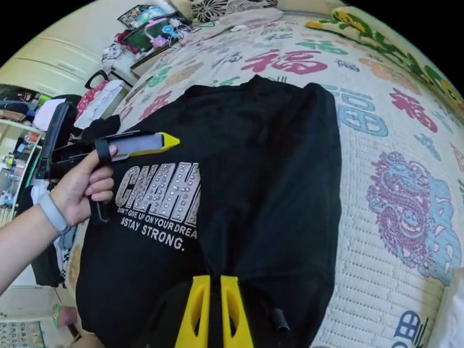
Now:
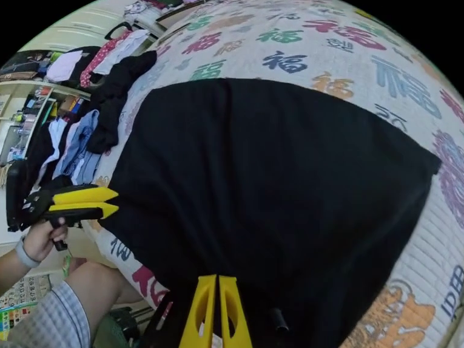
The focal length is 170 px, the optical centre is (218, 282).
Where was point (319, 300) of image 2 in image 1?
out of view
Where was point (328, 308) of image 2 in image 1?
out of view
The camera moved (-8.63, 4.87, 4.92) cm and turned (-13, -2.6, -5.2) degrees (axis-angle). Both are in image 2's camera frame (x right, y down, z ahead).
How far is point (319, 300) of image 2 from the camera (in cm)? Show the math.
Match in image 1: out of view, so can't triangulate
Depth by eye ≈ 17.8 cm
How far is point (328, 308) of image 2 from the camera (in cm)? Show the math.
Match in image 1: out of view, so can't triangulate
Depth by eye ≈ 17.3 cm
